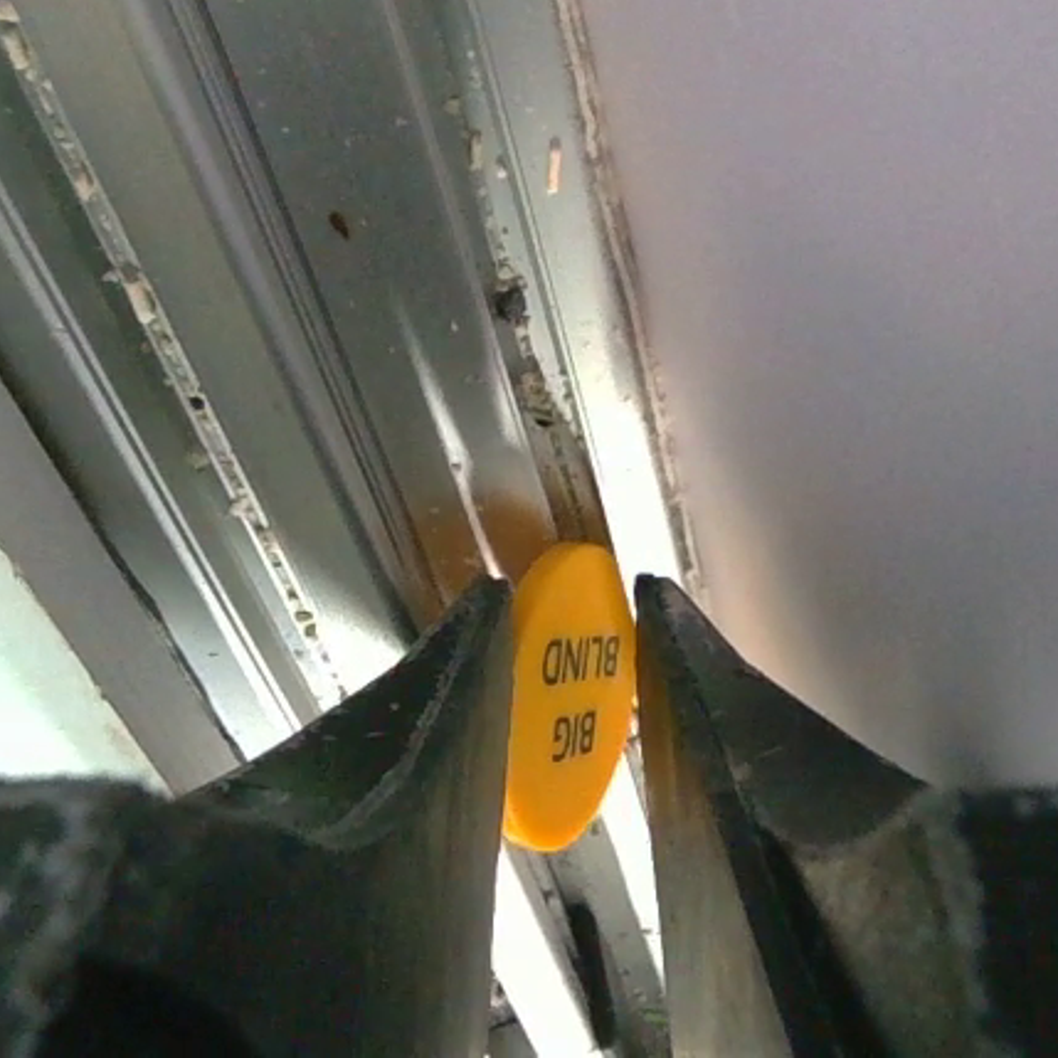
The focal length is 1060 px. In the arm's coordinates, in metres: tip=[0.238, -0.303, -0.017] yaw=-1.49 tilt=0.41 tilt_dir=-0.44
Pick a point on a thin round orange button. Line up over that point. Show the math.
Thin round orange button: pixel (570, 615)
Where the gripper would land: (550, 531)
Gap right in the image ≈ 0.001 m
Gap up in the image ≈ -0.009 m
Image right, in the arm's axes = (cos(yaw), sin(yaw)) = (cos(-1.49), sin(-1.49)) = (0.081, -0.997)
Image up, in the arm's axes = (-sin(yaw), cos(yaw)) = (0.997, 0.081)
Move = gap right × image right + gap up × image up = 0.001 × (0.081, -0.997) + (-0.009) × (0.997, 0.081) = (-0.009, -0.002) m
New position = tip + move = (0.238, -0.303) + (-0.009, -0.002) = (0.229, -0.305) m
Length of the move = √((-0.009)² + (-0.002)²) = 0.009 m
Already lined up (within 0.02 m)? 0.009 < 0.02, so yes
